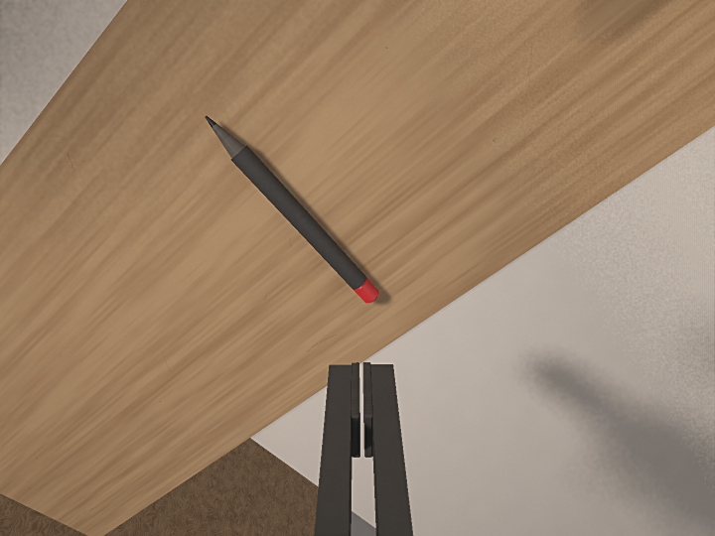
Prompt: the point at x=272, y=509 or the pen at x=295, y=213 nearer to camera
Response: the pen at x=295, y=213

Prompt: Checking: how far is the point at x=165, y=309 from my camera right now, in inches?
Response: about 9.9 inches

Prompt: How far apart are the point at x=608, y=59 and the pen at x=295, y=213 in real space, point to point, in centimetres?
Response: about 16.4 centimetres

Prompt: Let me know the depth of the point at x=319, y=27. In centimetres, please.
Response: about 18.2 centimetres

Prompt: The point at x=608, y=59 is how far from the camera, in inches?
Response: about 7.5 inches

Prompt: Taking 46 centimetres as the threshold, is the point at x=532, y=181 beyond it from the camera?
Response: no

